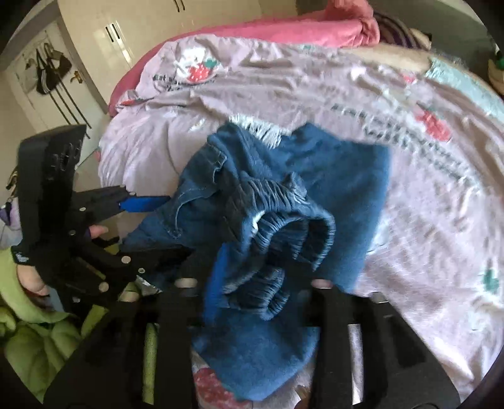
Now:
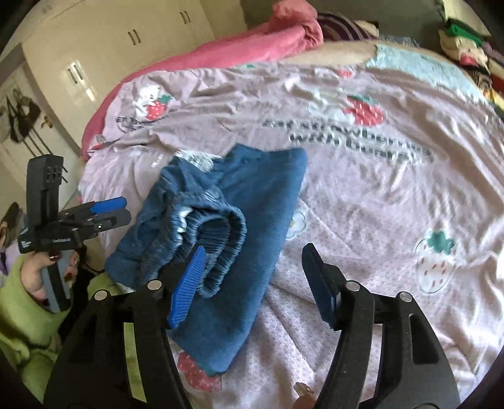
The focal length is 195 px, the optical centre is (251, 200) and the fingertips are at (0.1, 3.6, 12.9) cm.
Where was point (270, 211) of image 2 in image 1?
[356, 217]
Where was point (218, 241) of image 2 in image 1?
[289, 248]
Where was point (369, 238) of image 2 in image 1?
[442, 265]
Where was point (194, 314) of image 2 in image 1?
[240, 333]
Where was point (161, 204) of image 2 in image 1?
[212, 183]
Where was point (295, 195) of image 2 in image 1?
[381, 202]
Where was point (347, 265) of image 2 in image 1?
[425, 294]
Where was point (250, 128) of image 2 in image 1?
[317, 108]
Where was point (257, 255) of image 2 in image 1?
[334, 270]
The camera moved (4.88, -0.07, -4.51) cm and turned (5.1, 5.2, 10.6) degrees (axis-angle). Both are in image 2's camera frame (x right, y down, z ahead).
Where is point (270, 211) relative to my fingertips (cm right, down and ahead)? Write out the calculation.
Same point in image 1: (356, 217)
Lens distortion: too large to triangulate
Estimated depth ≈ 17.4 cm
Right of the camera = (x - centre x) × depth / focal length = (270 - 251) × 17.4 / 195 = 1.7 cm
Down from the camera = (y - centre y) × depth / focal length = (211 - 200) × 17.4 / 195 = 1.0 cm
From the fingertips = (right, down, depth) - fingertips = (1.7, 1.0, 17.4) - (0.1, 3.6, 12.9) = (1.6, -2.6, 4.5) cm
Between the fingers? no
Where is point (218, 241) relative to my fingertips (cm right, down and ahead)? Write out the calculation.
Same point in image 1: (289, 248)
Lens distortion: small
Without the rotation = (289, 248) rotated by (-5.1, -5.2, -10.6) degrees = (282, 260)
Disparity in x = 282 - 218 = 64 px
Pixels from centre = 282 - 251 = 31 px
Depth = (focal length × move right - pixels from centre × move ahead) / disparity = (195 × 4.88 - 31 × (-4.51)) / 64 = (951.6 - (-139.81)) / 64 = 1091.41 / 64 = 17.1 cm
Right of the camera = (x - centre x) × depth / focal length = (218 - 251) × 17.1 / 195 = -2.9 cm
Down from the camera = (y - centre y) × depth / focal length = (241 - 200) × 17.1 / 195 = 3.6 cm
From the fingertips = (right, down, depth) - fingertips = (-2.9, 3.6, 17.1) - (0.1, 3.6, 12.9) = (-3.0, 0.0, 4.2) cm
Between the fingers? no
